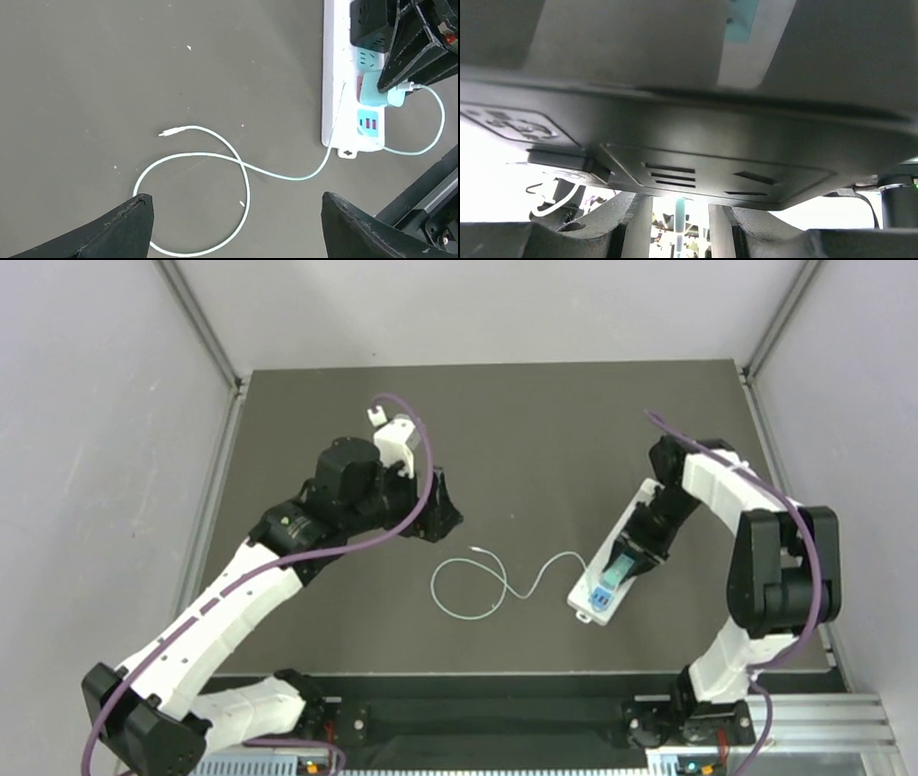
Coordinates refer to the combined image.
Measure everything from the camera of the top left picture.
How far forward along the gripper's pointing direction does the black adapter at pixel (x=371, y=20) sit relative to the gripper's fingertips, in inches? 11.9 in
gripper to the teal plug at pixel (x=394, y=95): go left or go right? right
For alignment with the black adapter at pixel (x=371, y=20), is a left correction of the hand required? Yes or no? no
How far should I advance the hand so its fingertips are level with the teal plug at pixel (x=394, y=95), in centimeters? 22.6 cm
